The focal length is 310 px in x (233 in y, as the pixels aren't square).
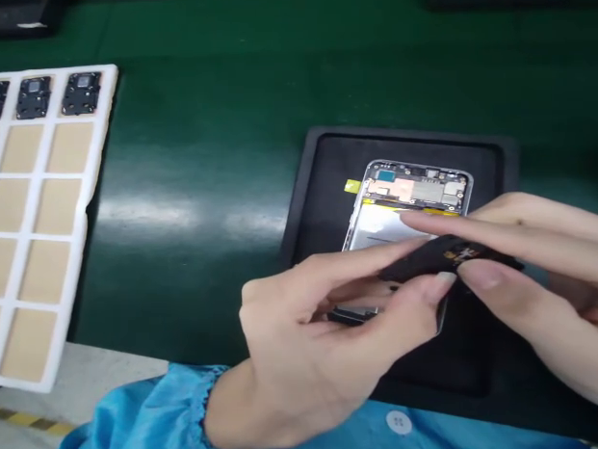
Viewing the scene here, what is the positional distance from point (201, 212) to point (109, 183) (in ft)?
0.361

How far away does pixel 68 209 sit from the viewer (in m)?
0.265

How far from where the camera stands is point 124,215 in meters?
0.275

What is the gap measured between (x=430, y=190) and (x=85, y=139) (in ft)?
1.063

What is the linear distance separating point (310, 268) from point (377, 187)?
0.463 feet

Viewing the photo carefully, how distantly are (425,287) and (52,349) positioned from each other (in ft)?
0.999

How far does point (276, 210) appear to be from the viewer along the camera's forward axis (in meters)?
0.274

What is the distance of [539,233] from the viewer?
0.501ft

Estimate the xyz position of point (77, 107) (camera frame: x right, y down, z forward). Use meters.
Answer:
(-0.235, -0.165, 0.274)

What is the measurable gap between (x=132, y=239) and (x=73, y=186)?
0.095m

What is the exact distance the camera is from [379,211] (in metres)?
0.261

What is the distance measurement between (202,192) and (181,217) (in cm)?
3.6

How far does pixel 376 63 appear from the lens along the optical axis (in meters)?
0.293

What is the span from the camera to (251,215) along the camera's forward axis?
0.898 ft

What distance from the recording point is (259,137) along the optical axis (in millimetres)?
280

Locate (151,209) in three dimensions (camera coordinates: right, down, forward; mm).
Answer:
(-139, -17, 275)

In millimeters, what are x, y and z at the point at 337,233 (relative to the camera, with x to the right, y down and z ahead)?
(28, 8, 259)

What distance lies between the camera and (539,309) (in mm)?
138
